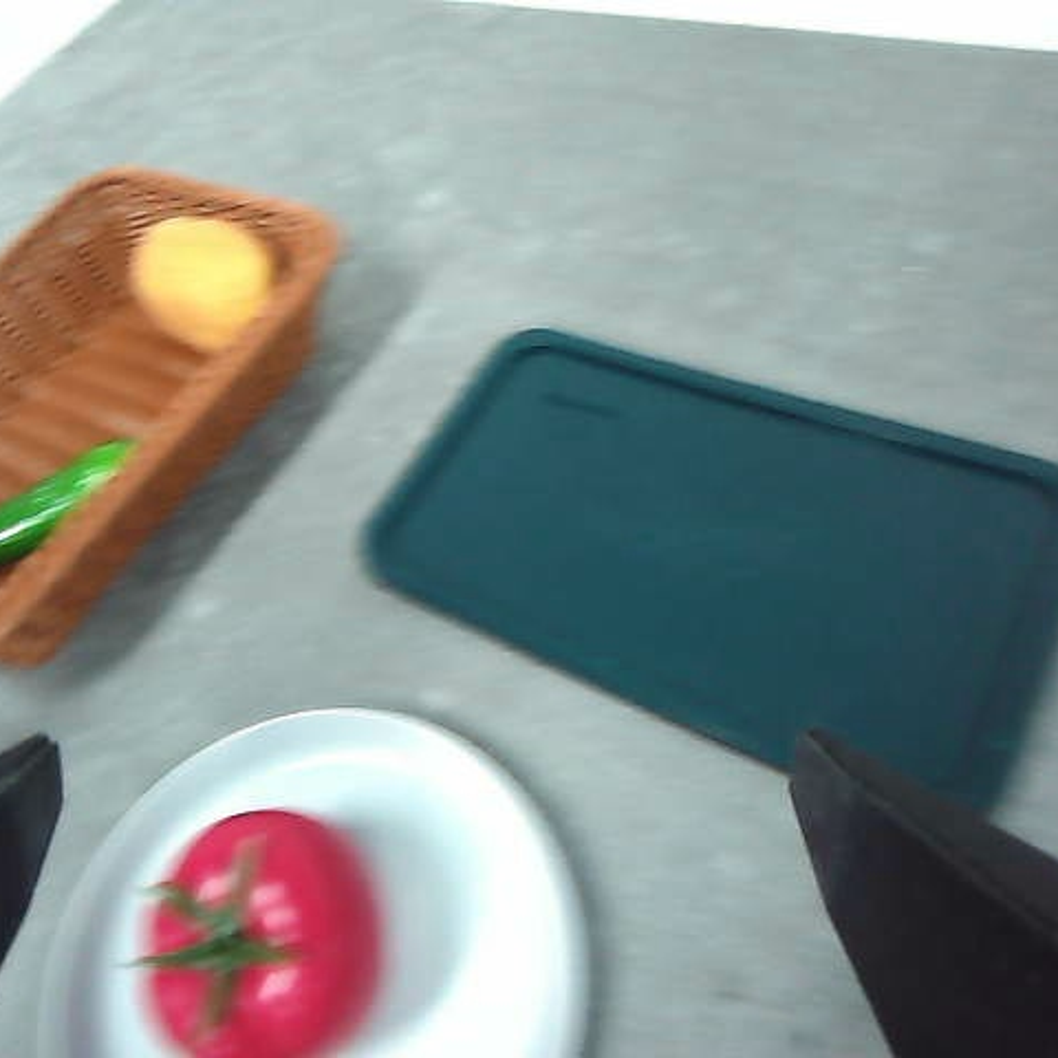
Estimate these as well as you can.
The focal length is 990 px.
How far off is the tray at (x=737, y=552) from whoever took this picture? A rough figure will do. 40 centimeters.
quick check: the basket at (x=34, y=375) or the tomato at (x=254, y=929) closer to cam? The tomato is closer.
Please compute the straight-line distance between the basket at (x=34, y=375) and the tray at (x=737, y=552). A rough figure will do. About 39 centimeters, straight-line.
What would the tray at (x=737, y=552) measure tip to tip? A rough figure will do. Estimated 26 centimeters.
